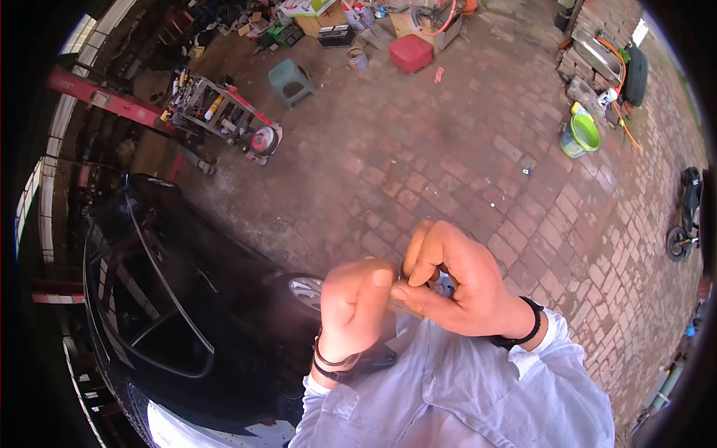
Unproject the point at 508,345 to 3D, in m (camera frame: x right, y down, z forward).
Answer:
(0.166, 0.143, 0.208)

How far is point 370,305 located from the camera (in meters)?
0.165

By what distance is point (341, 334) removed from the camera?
17.9 centimetres

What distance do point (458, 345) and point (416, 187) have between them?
1.289 m

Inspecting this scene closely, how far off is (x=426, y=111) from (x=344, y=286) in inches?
64.89

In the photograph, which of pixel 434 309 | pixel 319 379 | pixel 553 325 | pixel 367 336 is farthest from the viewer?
pixel 319 379

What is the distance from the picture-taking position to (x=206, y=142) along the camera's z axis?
2018mm

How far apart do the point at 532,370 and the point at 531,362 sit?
11 mm

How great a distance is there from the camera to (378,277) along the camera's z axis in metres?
0.157

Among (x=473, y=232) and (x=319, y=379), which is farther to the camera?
(x=473, y=232)

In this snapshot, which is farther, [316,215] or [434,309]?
[316,215]

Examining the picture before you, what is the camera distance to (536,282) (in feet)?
4.068

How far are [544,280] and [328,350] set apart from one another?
1649mm

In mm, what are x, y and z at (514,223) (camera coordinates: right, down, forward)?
(966, -5, 1294)

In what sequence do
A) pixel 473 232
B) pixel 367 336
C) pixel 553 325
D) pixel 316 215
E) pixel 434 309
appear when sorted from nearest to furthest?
pixel 434 309 → pixel 367 336 → pixel 553 325 → pixel 473 232 → pixel 316 215

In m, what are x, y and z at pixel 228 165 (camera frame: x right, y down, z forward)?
(-1.381, -0.588, 1.937)

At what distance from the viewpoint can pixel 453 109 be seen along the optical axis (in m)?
1.441

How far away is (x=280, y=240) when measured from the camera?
169.6 cm

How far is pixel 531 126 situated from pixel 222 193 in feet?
9.091

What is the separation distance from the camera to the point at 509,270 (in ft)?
4.256

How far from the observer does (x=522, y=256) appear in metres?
1.277

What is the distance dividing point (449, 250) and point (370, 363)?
215 millimetres

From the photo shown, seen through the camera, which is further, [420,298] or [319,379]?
[319,379]
